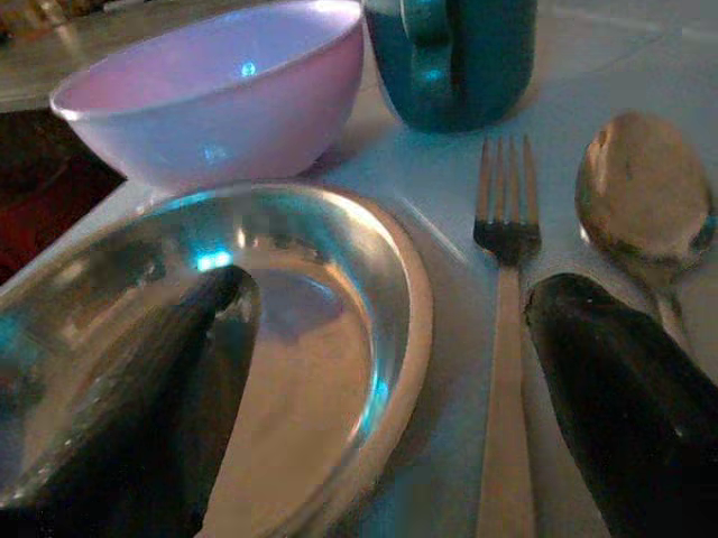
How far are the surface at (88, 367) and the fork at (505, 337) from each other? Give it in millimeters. ~139 millimeters
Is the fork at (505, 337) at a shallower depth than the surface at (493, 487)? no
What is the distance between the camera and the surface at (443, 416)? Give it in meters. ~0.114 meters
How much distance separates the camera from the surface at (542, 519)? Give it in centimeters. ~9.2 centimeters
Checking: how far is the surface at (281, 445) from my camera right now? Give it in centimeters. ~11.9 centimeters
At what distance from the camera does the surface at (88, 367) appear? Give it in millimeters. ~158 millimeters
